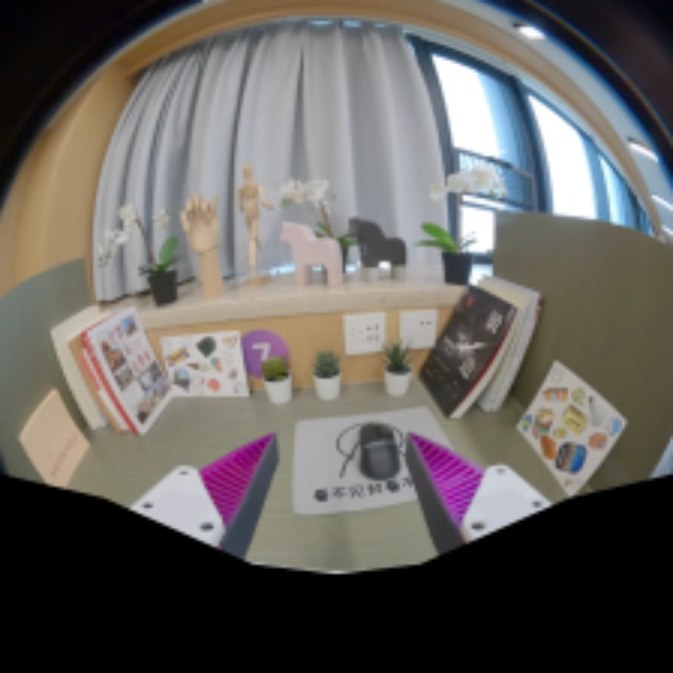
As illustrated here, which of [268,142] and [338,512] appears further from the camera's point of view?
[268,142]

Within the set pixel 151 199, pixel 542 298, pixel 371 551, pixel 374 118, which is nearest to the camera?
pixel 371 551

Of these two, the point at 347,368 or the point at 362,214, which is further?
the point at 362,214

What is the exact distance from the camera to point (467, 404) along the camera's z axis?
16.92 inches

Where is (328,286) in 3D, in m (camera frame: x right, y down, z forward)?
(-0.017, -0.104, 0.557)

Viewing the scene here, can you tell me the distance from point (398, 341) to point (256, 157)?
2.437 ft

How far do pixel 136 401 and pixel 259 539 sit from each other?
374 mm

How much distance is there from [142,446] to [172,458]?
9.2cm

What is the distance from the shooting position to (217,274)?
538 millimetres

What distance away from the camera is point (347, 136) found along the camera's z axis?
0.668m

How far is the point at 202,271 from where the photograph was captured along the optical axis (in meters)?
0.526

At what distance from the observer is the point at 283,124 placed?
67.4 cm

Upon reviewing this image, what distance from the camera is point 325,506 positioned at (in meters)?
0.295

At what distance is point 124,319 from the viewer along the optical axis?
425mm

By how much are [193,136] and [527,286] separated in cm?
110.2

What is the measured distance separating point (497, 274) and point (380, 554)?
1.858ft

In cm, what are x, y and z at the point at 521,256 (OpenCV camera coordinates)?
(36.3, -15.5, 40.6)

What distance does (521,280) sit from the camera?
0.418m

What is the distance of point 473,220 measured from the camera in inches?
38.21

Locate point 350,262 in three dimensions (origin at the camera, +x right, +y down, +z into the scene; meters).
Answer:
(0.041, -0.228, 0.806)

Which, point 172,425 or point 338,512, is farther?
point 172,425

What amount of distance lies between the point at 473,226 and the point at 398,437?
3.279 ft

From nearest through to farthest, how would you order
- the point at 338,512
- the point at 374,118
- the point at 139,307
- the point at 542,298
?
the point at 338,512
the point at 542,298
the point at 139,307
the point at 374,118
